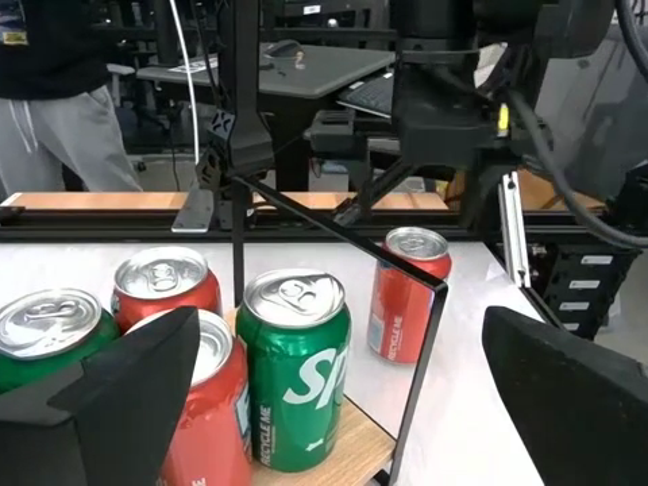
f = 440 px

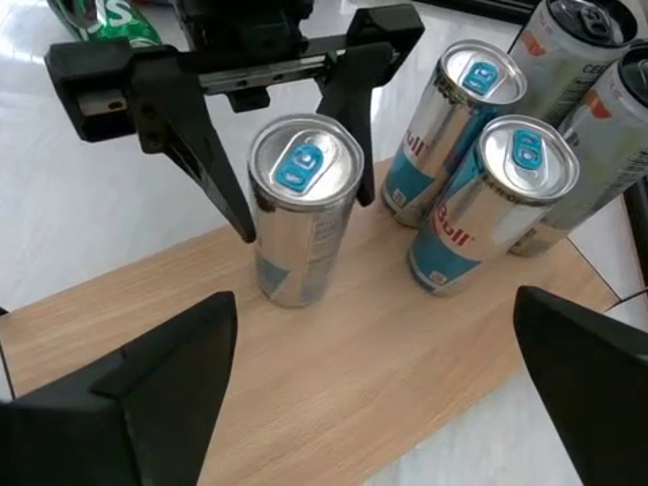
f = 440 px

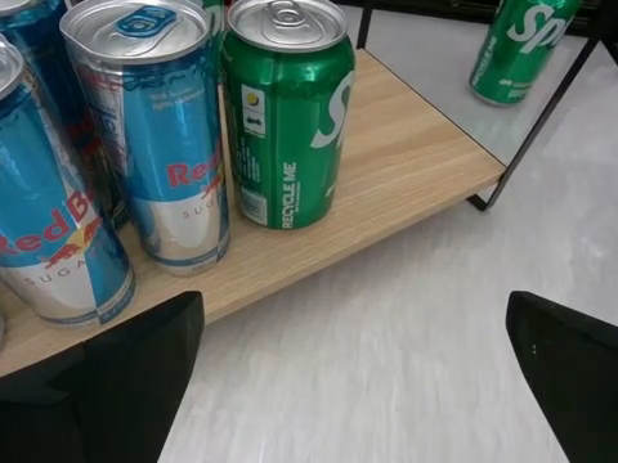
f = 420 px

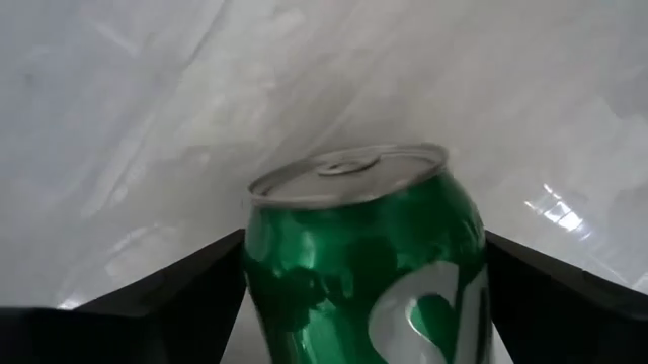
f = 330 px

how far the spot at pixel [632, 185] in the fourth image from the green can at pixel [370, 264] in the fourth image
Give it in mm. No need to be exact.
127 mm
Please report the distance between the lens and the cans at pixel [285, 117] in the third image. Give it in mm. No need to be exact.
192 mm
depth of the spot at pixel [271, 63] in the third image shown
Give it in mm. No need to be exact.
179 mm
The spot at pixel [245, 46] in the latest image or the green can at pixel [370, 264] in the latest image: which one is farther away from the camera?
the spot at pixel [245, 46] in the latest image
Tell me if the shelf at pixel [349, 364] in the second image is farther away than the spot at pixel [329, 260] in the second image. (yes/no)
yes
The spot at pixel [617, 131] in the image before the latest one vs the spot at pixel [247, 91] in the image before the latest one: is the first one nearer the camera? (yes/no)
no
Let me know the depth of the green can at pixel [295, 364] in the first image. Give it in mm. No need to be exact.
223 mm
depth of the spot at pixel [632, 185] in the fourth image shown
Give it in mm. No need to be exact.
130 mm
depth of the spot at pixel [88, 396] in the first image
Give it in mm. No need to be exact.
61 mm
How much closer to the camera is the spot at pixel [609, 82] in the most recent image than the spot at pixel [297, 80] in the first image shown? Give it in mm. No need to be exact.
790 mm
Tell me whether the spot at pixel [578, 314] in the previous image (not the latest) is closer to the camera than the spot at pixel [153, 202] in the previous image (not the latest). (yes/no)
yes
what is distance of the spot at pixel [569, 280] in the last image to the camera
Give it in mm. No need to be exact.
68 mm
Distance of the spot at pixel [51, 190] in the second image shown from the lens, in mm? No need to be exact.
367 mm
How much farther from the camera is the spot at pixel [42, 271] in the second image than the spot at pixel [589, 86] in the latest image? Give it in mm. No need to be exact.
216 mm
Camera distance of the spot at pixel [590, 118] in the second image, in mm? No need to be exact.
243 mm
